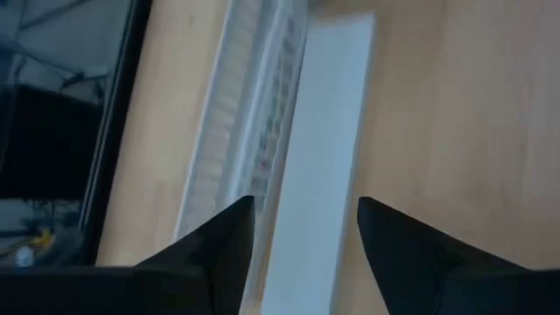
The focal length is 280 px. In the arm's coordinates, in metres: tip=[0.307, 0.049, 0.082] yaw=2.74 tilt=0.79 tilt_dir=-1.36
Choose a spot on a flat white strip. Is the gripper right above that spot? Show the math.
Flat white strip: pixel (317, 167)
Spot straight below the gripper: (364, 219)
Error right in the image ≈ -0.029 m
Error up in the image ≈ 0.037 m
Image right, in the arm's axes = (cos(yaw), sin(yaw)) = (cos(2.74), sin(2.74)) = (-0.920, 0.391)
Image up, in the arm's axes = (-sin(yaw), cos(yaw)) = (-0.391, -0.920)
Move = error right × image right + error up × image up = -0.029 × (-0.920, 0.391) + 0.037 × (-0.391, -0.920) = (0.012, -0.045) m
Target = tip + move = (0.307, 0.049) + (0.012, -0.045) = (0.319, 0.004) m
Distance to move = √(0.012² + (-0.045)²) = 0.047 m
Lined up (within 0.02 m)? 0.047 ≥ 0.02, so no
